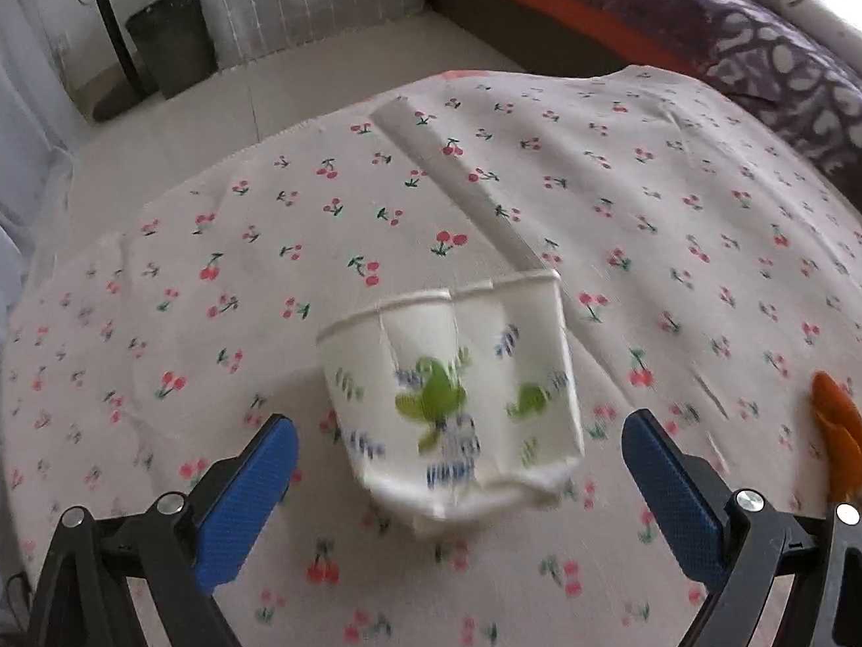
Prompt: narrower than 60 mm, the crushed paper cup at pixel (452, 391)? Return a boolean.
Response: False

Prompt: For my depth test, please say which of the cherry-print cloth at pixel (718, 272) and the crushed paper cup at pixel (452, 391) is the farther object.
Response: The cherry-print cloth

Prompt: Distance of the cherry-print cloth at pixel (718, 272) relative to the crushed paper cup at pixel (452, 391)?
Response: 165 mm

